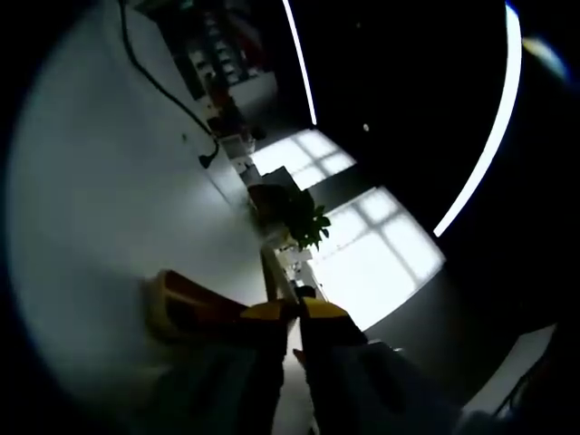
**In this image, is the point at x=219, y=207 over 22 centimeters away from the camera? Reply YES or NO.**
YES.

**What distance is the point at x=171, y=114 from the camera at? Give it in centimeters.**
About 32.2 centimeters.

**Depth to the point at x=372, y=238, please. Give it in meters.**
Close to 2.551 meters.

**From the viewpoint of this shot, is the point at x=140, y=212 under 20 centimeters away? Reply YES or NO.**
YES.

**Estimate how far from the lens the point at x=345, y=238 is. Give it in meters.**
The point at x=345, y=238 sits about 2.655 meters away.

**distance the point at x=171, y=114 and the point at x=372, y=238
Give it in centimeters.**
Just about 268.8 centimeters.

